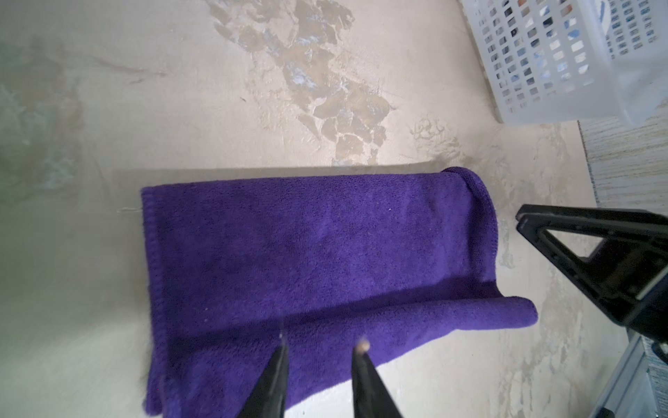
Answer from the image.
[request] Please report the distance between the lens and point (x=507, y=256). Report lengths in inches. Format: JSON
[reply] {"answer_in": 11.3}
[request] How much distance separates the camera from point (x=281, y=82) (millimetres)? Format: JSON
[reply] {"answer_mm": 182}
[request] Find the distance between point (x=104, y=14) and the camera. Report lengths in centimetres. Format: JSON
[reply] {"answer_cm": 13.8}
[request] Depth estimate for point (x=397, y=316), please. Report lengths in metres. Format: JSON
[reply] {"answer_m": 0.175}
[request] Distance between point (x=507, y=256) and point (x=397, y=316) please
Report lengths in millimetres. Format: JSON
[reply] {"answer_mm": 206}
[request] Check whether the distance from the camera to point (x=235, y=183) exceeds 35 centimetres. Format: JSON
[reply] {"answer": false}
